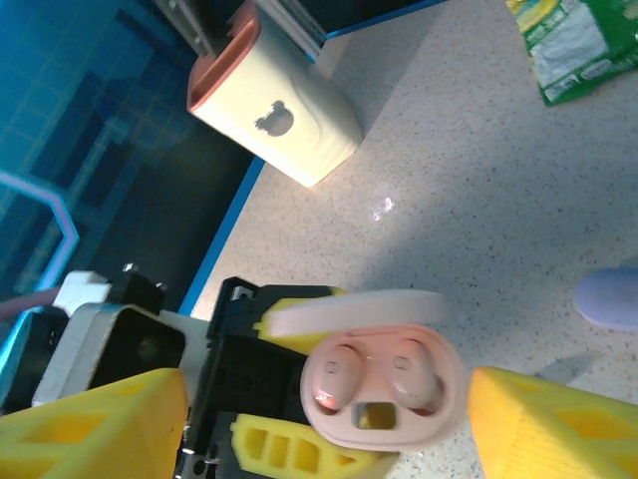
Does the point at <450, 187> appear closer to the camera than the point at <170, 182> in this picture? yep
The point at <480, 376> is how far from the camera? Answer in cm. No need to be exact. 9 cm
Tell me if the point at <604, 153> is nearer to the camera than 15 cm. nope
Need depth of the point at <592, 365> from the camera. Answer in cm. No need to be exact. 27 cm
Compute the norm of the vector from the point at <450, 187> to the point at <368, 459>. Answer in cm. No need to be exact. 34 cm
